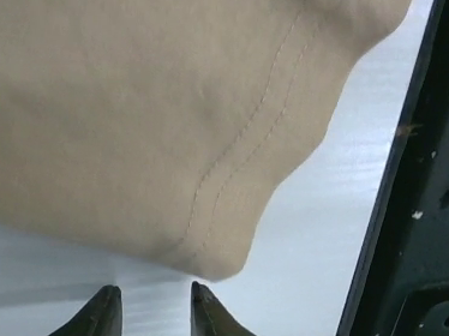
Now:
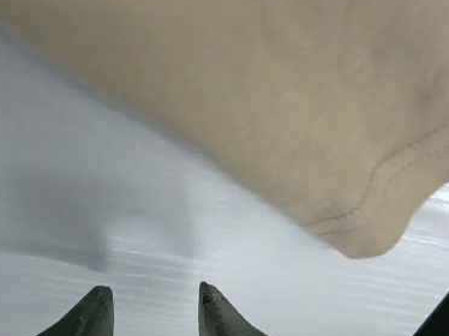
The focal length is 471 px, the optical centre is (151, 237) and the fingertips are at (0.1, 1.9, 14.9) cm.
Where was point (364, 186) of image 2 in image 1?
[188, 211]
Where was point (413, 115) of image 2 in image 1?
[205, 131]
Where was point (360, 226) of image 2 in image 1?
[198, 251]
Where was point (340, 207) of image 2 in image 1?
[167, 238]
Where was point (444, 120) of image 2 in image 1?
[237, 128]
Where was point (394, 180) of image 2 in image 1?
[222, 196]
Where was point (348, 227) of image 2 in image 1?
[189, 254]
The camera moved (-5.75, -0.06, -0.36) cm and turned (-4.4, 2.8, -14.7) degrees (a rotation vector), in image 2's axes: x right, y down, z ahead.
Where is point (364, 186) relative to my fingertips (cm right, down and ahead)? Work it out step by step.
Match in image 1: (188, 211)
Lens distortion: small
Without the rotation = (188, 211) rotated by (4.4, -2.8, 14.7) degrees = (175, 182)
Shift in x = 175 - 364 = -189 px
Pixels from centre = 175 - 151 = 24 px
Depth = (focal length * move right - pixels from centre * move ahead) / shift = (471 * (-5.75) - 24 * (-0.36)) / (-189) = (-2708.25 - (-8.64)) / (-189) = -2699.61 / (-189) = 14.3 cm
Right of the camera = (x - centre x) * depth / focal length = (364 - 151) * 14.3 / 471 = 6.5 cm
Down from the camera = (y - centre y) * depth / focal length = (186 - 237) * 14.3 / 471 = -1.5 cm
From the fingertips = (right, down, depth) - fingertips = (6.5, -1.5, 14.3) - (0.1, 1.9, 14.9) = (6.4, -3.4, -0.6) cm
Would closing now pinch that exact spot? no
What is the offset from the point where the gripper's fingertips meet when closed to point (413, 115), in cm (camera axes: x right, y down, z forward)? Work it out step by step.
Match in image 1: (205, 131)
Lens distortion: small
Without the rotation = (205, 131) rotated by (4.4, -2.8, 14.7) degrees = (213, 108)
Shift in x = 213 - 413 = -200 px
Pixels from centre = 213 - 151 = 62 px
Depth = (focal length * move right - pixels from centre * move ahead) / shift = (471 * (-5.75) - 62 * (-0.36)) / (-200) = (-2708.25 - (-22.32)) / (-200) = -2685.93 / (-200) = 13.4 cm
Right of the camera = (x - centre x) * depth / focal length = (413 - 151) * 13.4 / 471 = 7.5 cm
Down from the camera = (y - centre y) * depth / focal length = (115 - 237) * 13.4 / 471 = -3.5 cm
From the fingertips = (right, down, depth) - fingertips = (7.5, -3.5, 13.4) - (0.1, 1.9, 14.9) = (7.4, -5.4, -1.5) cm
Would closing now pinch that exact spot? no
